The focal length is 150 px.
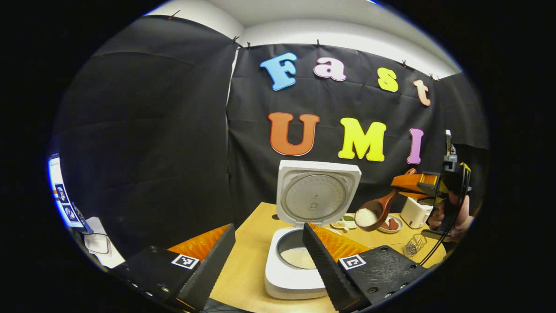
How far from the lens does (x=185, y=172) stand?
676mm

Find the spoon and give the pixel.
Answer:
(378,211)

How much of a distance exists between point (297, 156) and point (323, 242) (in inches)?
32.37

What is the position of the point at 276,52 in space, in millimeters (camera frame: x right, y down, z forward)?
(-7, -906, 867)

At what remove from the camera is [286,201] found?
1.355 ft

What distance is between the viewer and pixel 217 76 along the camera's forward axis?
30.78 inches

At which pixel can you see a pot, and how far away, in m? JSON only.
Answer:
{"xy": [298, 254], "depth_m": 0.355}

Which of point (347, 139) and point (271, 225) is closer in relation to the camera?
point (271, 225)

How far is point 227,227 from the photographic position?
12.7 centimetres

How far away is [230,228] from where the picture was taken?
0.130 metres

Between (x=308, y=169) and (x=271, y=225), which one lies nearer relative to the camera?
(x=308, y=169)

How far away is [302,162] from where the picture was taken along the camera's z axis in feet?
1.289

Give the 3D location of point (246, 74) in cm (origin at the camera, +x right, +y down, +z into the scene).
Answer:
(-22.7, -68.3, 90.9)

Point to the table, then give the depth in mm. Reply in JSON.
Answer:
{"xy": [250, 266], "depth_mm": 348}

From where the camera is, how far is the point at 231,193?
1007 millimetres

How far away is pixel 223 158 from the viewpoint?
0.918m

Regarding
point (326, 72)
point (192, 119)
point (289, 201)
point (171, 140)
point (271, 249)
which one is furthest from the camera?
point (326, 72)

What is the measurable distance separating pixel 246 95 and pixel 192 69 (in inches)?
16.91

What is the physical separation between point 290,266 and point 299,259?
4.10 inches

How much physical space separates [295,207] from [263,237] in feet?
0.833
